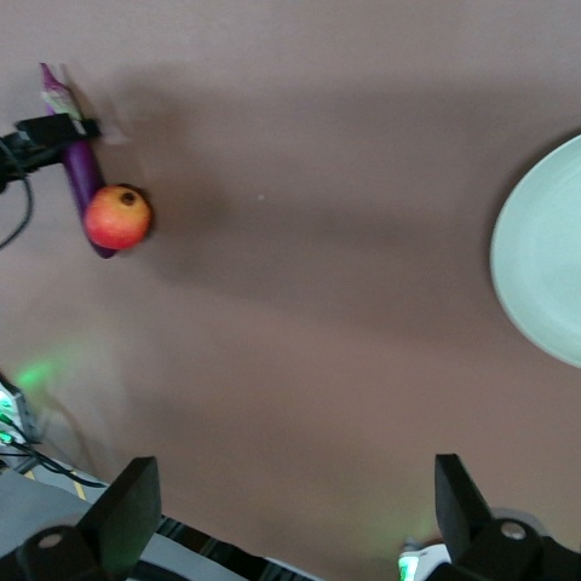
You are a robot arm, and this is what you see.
Counting only the direction the gripper points, the green plate at pixel (568, 241) is ahead of the jaw tips by 255mm.
According to the wrist camera, the green plate at pixel (568, 241) sits relative to the claw's center line at 75mm up.
Measured against the claw, the green plate at pixel (568, 241) lies right.
